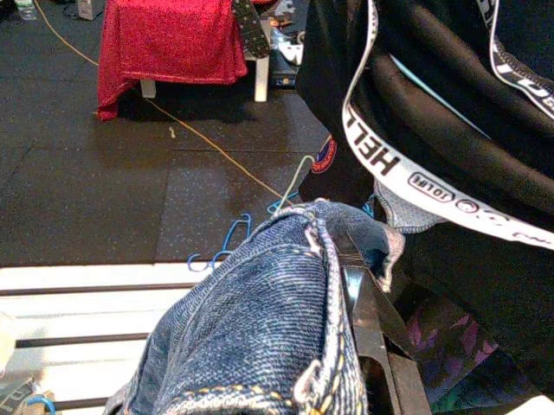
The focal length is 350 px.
does the surface at (259, 38) sit closer to the lens than the surface at (89, 312) does
no
Depth of the surface at (350, 313) from the viewer?
It's roughly 0.067 m from the lens.
How far from the camera would you say the surface at (539, 141) is?
The depth is 0.209 m.
